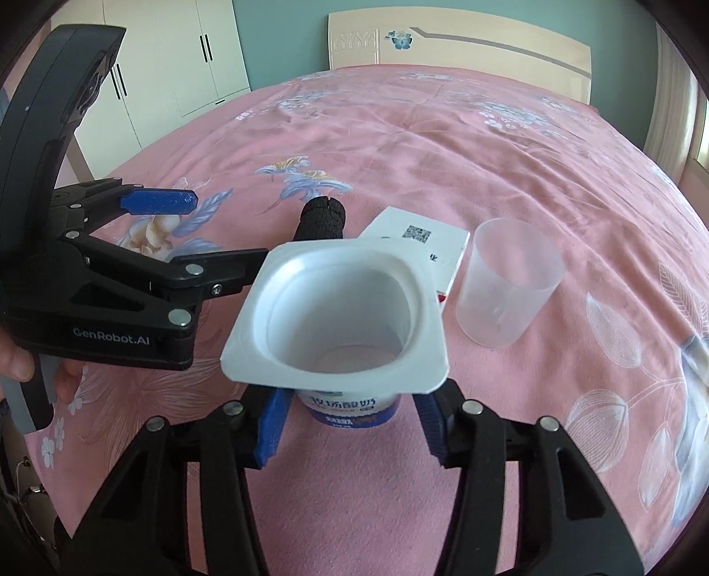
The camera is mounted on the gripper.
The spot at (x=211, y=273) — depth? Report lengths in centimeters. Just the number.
9.7

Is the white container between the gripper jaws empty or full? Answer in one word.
Empty

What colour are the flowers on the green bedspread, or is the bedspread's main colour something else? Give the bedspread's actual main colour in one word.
Pink

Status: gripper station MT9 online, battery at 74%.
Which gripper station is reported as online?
Station MT9

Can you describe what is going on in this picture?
A gripper with two jaws is positioned around a white plastic container on a bed with a pink floral cover. Behind the container are a translucent cup, a white box and a dark textured cylinder, and another black gripper device is held by a hand on the left. A pale headboard and white cupboards stand in the background.

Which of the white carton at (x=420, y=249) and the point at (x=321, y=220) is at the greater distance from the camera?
point at (x=321, y=220)

